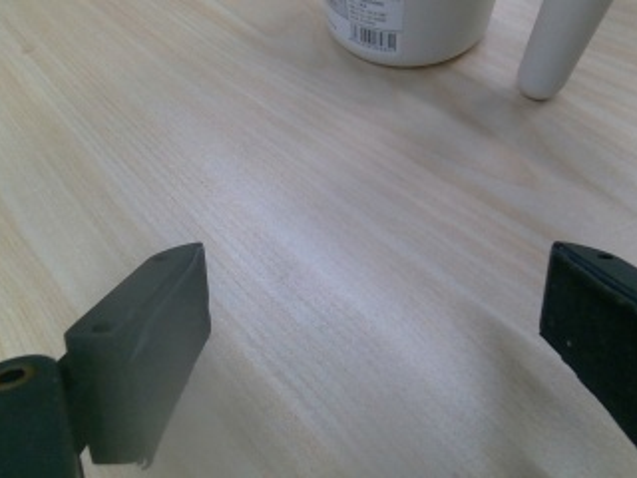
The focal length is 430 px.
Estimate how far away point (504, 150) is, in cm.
15.1
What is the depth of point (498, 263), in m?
0.130
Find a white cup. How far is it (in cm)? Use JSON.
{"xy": [397, 32], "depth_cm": 15.9}
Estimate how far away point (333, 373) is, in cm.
11.6
